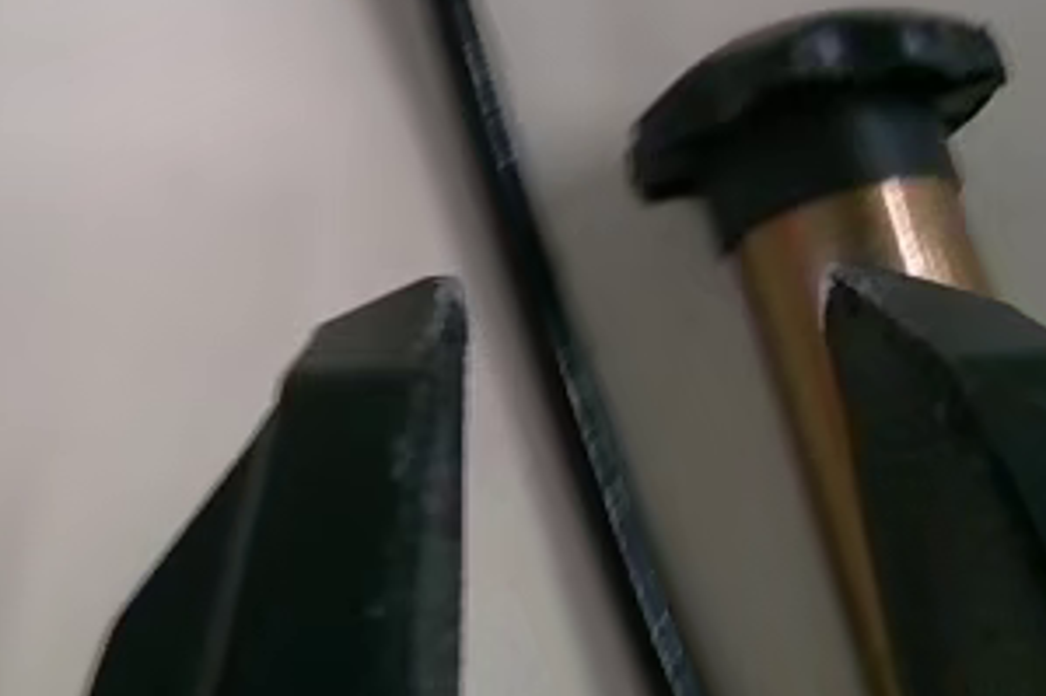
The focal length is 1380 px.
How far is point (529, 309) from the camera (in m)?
0.168
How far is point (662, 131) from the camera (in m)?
0.158
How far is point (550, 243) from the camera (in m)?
0.172
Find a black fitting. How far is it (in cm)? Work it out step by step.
Position in the image: (841, 99)
Opposite edges: (632, 176), (997, 54)
Size in pixels = √((997 − 632)² + (176 − 54)²) = 385 px
Actual size ≈ 4.4 cm
Depth = focal length × actual size / size in pixels = 1380 × 4.4 / 385 = 15.8 cm
